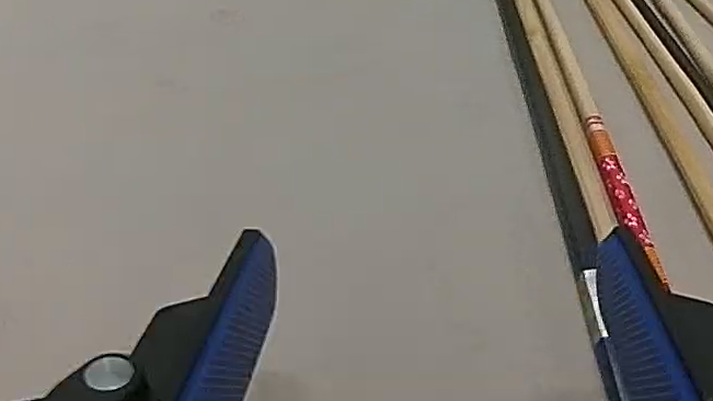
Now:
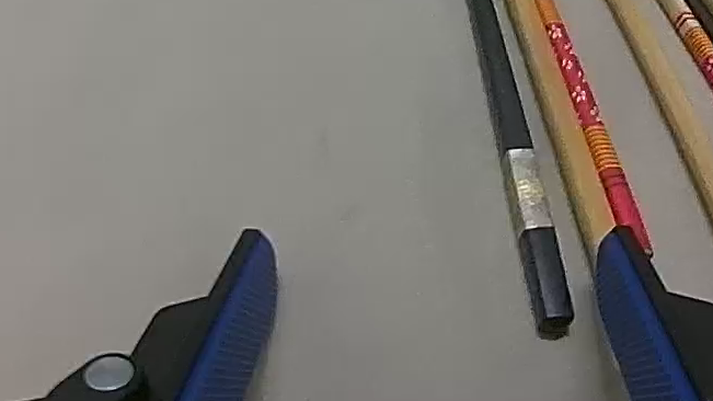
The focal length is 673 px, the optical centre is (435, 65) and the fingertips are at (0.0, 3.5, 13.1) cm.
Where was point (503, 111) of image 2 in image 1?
[577, 241]
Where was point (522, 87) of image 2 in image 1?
[586, 216]
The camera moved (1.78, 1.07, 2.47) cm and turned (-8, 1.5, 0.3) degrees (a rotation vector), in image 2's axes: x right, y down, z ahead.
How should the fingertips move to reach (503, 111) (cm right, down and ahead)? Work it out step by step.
In image 1: (577, 241)
Lens distortion: too large to triangulate
Depth by eye ≈ 15.5 cm
Right of the camera = (x − centre x) × depth ÷ focal length = (503 − 435) × 15.5 ÷ 673 = 1.6 cm
Down from the camera = (y − centre y) × depth ÷ focal length = (111 − 65) × 15.5 ÷ 673 = 1.1 cm
Offset = (right, down, depth) − fingertips = (1.6, 1.1, 15.5) − (0.0, 3.5, 13.1) = (1.6, -2.4, 2.4) cm
Between the fingers? no
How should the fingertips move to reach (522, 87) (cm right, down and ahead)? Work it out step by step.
In image 1: (586, 216)
Lens distortion: too large to triangulate
Depth by eye ≈ 16.8 cm
Right of the camera = (x − centre x) × depth ÷ focal length = (522 − 435) × 16.8 ÷ 673 = 2.2 cm
Down from the camera = (y − centre y) × depth ÷ focal length = (87 − 65) × 16.8 ÷ 673 = 0.5 cm
Offset = (right, down, depth) − fingertips = (2.2, 0.5, 16.8) − (0.0, 3.5, 13.1) = (2.2, -3.0, 3.7) cm
Between the fingers? no
